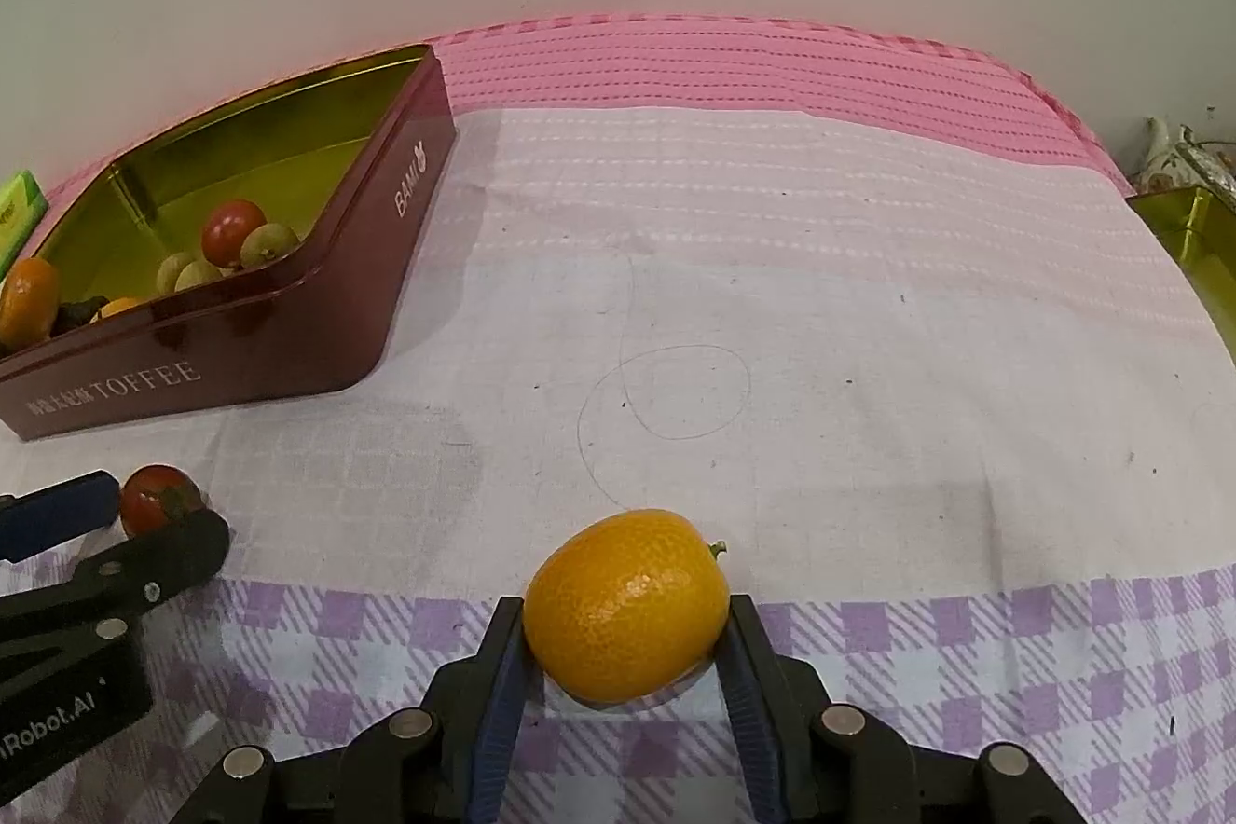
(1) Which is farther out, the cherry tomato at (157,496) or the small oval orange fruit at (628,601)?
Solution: cherry tomato
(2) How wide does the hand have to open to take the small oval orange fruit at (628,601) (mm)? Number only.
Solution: 39
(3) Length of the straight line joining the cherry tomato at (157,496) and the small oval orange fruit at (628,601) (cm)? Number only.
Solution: 13.2
